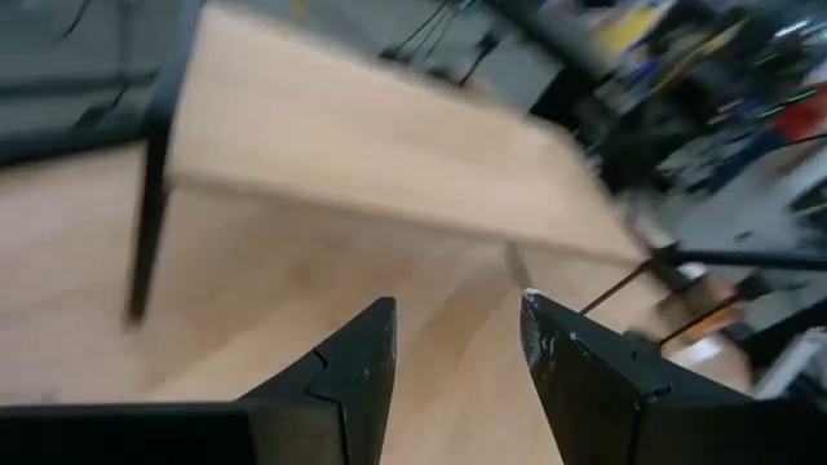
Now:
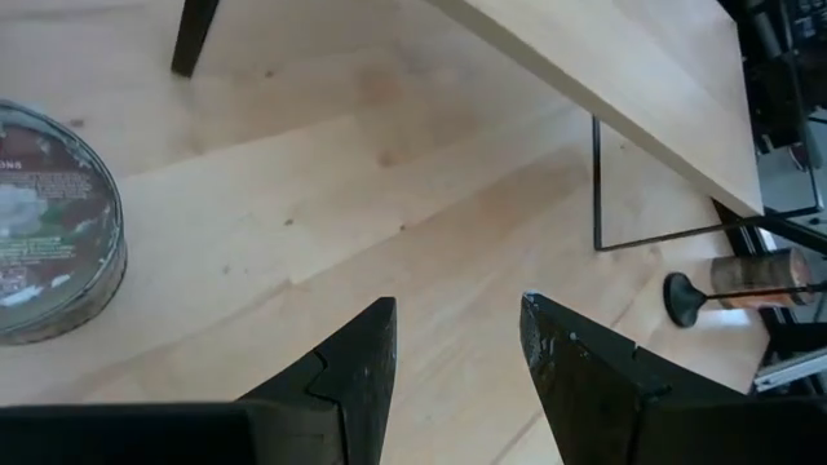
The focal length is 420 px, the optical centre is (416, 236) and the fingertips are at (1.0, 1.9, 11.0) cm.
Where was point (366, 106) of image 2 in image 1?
[301, 291]
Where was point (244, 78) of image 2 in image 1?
[192, 306]
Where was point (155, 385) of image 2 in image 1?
out of view
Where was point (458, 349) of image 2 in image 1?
out of view
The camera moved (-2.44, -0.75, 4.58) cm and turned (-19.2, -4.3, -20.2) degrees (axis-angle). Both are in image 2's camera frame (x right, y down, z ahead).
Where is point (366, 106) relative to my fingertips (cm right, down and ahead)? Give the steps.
Same point in image 1: (301, 291)
Lens distortion: small
Corrected for the turn = (301, 291) rotated by (19.2, 4.3, 20.2) degrees = (344, 113)
Shift in x = 344 - 366 = -22 px
Pixels from centre = 344 - 416 = -72 px
Depth = (focal length * move right - pixels from centre * move ahead) / shift = (420 * (-2.44) - (-72) * 4.58) / (-22) = (-1024.8 - (-329.76)) / (-22) = -695.04 / (-22) = 31.6 cm
Right of the camera = (x - centre x) * depth / focal length = (366 - 416) * 31.6 / 420 = -3.8 cm
Down from the camera = (y - centre y) * depth / focal length = (106 - 236) * 31.6 / 420 = -9.8 cm
Offset = (right, down, depth) - fingertips = (-3.8, -9.8, 31.6) - (1.0, 1.9, 11.0) = (-4.8, -11.7, 20.6) cm
Between the fingers? no
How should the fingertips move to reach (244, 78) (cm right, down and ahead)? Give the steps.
Same point in image 1: (192, 306)
Lens distortion: small, but the parallax is too slight for a reliable depth
Estimated depth: about 26.4 cm
Right of the camera: about -10.9 cm
Down from the camera: about -10.1 cm
Offset = (right, down, depth) - fingertips = (-10.9, -10.1, 26.4) - (1.0, 1.9, 11.0) = (-11.9, -12.0, 15.4) cm
Between the fingers? no
